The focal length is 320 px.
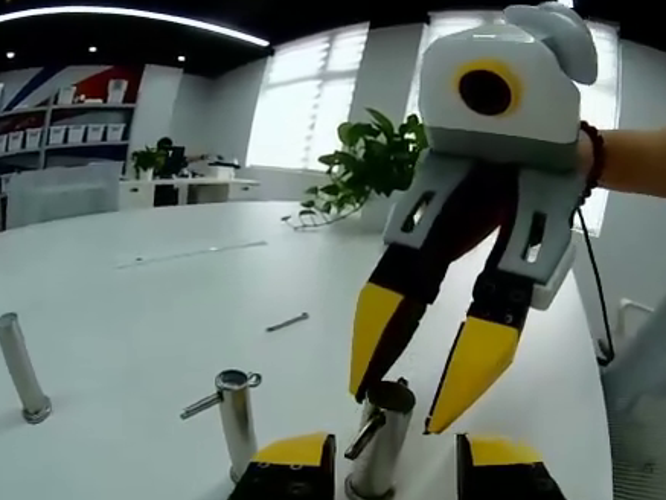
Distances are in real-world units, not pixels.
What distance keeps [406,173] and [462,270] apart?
342 millimetres

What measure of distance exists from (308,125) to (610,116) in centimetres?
298.0

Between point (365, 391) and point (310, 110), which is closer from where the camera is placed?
point (365, 391)

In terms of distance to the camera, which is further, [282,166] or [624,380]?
[282,166]

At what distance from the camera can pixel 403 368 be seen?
0.798ft

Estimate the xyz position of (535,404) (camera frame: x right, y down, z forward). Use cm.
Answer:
(15.7, 12.0, 19.5)

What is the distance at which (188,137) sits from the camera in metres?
4.926

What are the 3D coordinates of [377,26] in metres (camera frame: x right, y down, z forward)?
(0.328, -2.363, 2.769)

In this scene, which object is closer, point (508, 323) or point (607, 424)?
point (508, 323)

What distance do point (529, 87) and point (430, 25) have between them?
10.642 ft

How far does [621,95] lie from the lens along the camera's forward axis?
143.7cm

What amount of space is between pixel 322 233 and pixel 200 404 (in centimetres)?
69.1

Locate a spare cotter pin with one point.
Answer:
[288,322]

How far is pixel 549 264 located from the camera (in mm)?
105

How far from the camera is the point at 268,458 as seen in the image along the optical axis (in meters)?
0.081

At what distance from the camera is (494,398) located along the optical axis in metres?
0.204

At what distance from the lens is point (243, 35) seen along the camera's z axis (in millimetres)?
3317

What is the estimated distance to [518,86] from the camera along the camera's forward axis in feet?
0.325
